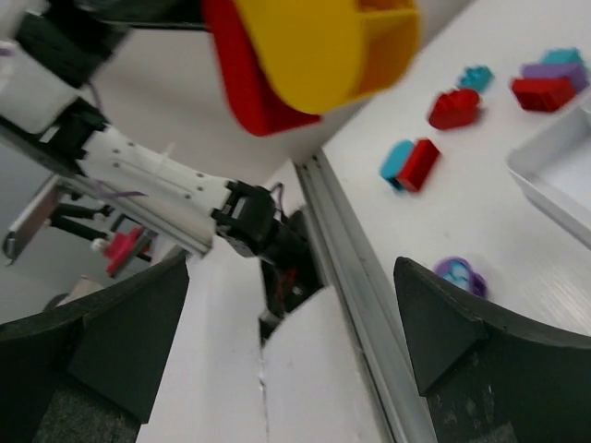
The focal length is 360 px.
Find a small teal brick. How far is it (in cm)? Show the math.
Location: (476, 77)
Endpoints: (462, 74), (490, 81)
Size in the image = sqrt((490 - 462)^2 + (81 - 74)^2) = 29 px
True size ≈ 3.7 cm
Distance = focal length * true size / size in the image = 360 * 3.7 / 29 = 45.9 cm
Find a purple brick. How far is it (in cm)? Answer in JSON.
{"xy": [573, 71], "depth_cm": 35.5}
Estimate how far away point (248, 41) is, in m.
0.120
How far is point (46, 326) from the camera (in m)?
0.076
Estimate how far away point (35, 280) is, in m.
2.417
